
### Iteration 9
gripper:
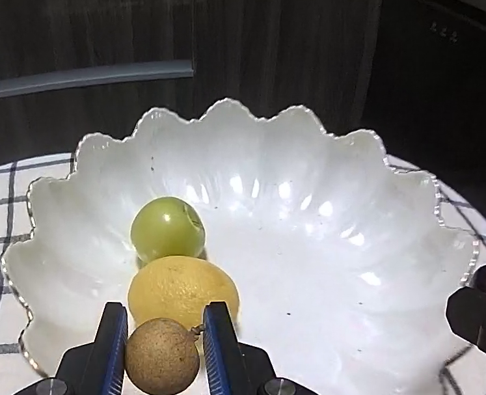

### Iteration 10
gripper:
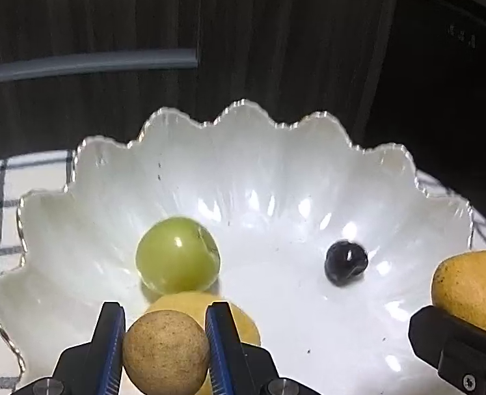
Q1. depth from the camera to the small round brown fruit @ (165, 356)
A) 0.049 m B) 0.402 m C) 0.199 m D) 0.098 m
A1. D)

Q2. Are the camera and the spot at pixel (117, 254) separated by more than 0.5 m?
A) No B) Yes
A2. A)

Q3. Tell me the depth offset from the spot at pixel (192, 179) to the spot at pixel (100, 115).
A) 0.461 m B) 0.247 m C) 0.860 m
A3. A)

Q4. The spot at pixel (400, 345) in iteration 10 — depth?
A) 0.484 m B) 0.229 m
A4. B)

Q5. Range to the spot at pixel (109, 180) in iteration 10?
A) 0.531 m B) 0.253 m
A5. B)

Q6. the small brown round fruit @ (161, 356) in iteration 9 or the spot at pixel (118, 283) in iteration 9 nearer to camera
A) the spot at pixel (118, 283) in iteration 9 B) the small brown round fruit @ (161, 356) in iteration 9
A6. B)

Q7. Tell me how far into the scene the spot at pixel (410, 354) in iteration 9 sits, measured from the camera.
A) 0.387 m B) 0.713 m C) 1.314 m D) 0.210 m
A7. D)

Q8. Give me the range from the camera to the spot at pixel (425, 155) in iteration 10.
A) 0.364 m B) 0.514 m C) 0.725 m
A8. C)

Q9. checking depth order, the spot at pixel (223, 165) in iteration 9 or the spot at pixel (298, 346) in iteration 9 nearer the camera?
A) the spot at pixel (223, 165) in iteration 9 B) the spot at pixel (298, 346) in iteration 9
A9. B)

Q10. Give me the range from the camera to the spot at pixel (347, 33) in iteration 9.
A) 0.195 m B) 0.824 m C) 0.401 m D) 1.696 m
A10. B)

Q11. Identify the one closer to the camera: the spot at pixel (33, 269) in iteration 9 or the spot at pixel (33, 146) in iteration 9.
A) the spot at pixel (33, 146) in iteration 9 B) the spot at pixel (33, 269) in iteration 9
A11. B)

